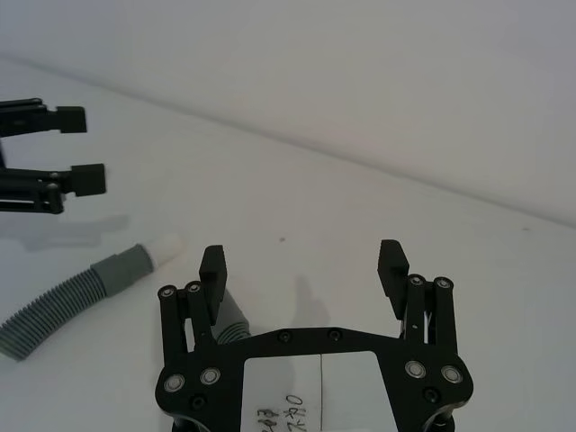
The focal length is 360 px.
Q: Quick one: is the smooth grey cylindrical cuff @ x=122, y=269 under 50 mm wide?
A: Yes
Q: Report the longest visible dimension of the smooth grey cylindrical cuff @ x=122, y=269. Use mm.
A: About 40 mm
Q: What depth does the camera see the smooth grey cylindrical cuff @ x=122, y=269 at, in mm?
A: About 268 mm
